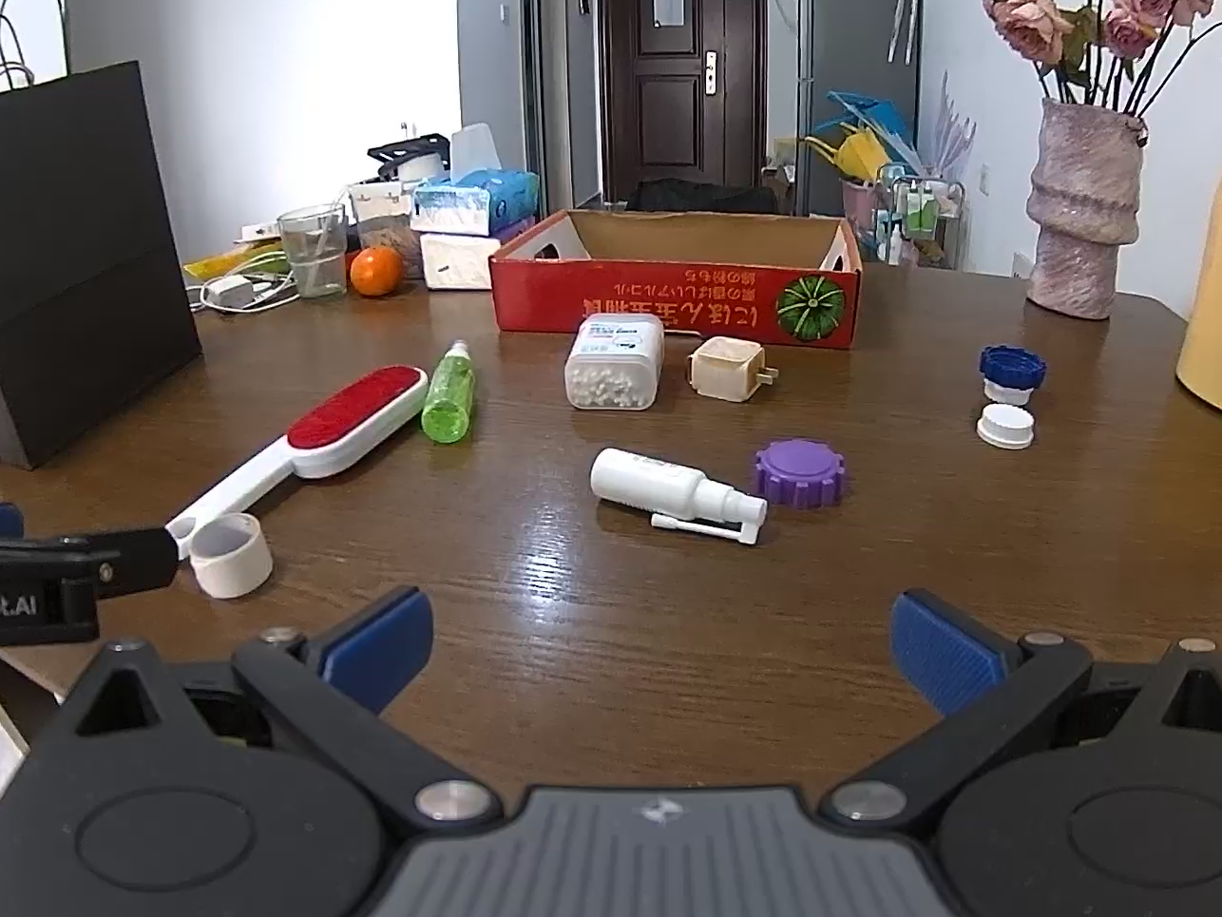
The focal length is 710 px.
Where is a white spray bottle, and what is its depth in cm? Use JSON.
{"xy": [668, 480], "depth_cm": 37.0}
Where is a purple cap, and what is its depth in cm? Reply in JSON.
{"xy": [799, 474], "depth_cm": 39.0}
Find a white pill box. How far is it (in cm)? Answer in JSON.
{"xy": [616, 363], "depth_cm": 47.8}
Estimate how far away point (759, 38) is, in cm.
422.1
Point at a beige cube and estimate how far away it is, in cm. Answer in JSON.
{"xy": [727, 370], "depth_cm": 49.6}
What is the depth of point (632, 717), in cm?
26.4
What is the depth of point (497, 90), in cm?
309.4
